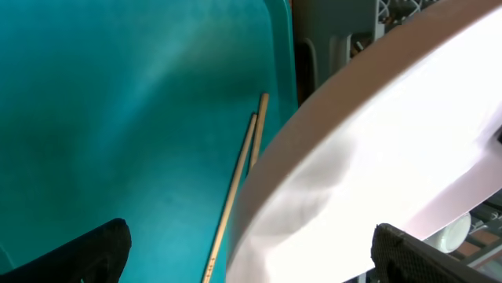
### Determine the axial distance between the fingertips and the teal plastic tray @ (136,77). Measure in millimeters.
Looks like 154 mm.

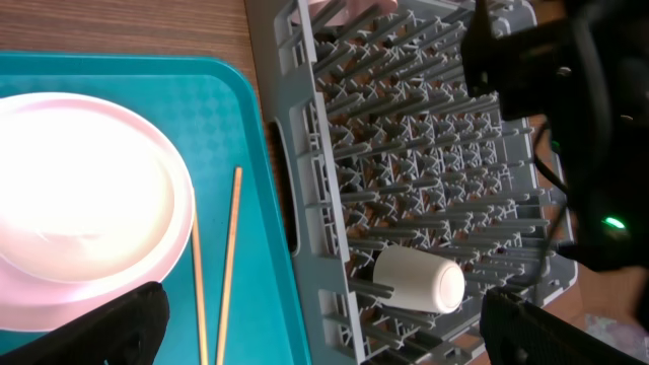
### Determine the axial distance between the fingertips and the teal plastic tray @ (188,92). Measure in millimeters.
Looks like 275 mm.

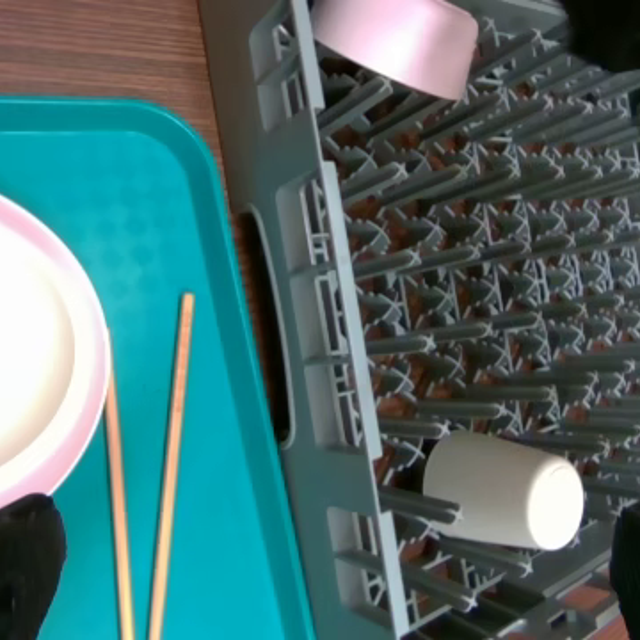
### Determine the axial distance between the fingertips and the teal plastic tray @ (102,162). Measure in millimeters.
Looks like 275 mm.

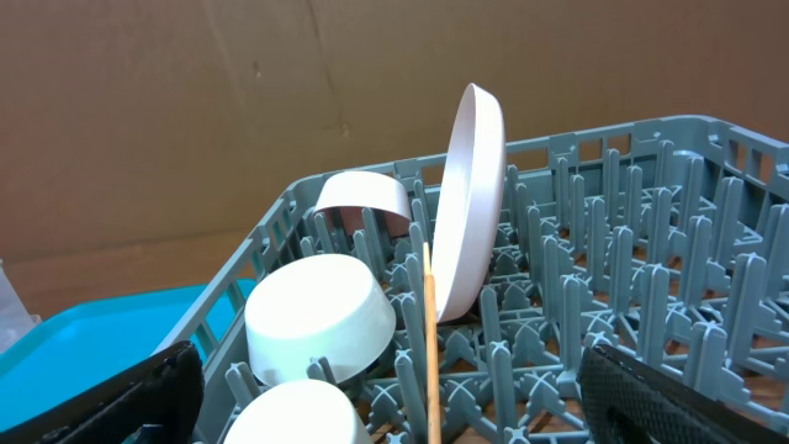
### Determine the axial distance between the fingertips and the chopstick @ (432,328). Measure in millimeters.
Looks like 150 mm.

